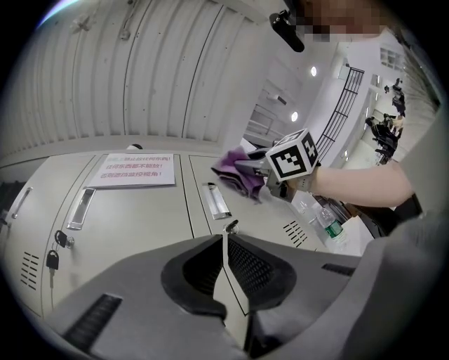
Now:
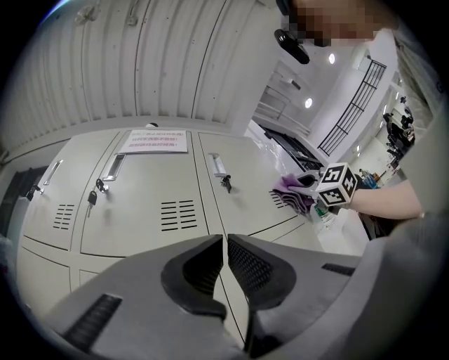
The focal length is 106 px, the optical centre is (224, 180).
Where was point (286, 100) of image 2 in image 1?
[273, 116]
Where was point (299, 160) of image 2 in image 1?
hidden
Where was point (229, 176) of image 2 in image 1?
[235, 221]
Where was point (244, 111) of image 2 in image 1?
[235, 128]
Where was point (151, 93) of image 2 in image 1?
[140, 112]
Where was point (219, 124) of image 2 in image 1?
[210, 143]
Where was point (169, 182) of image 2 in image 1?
[150, 235]
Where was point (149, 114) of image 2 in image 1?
[138, 133]
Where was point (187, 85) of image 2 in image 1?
[177, 103]
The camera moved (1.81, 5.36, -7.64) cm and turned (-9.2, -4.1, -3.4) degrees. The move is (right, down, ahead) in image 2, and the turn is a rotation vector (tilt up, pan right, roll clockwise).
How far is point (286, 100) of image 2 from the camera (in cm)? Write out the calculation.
Match in image 1: (273, 116)
Lens distortion: too large to triangulate
Estimated depth ≈ 319.2 cm
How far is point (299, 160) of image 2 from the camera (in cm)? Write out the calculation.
Match in image 1: hidden, so can't triangulate
Estimated depth ≈ 278.7 cm
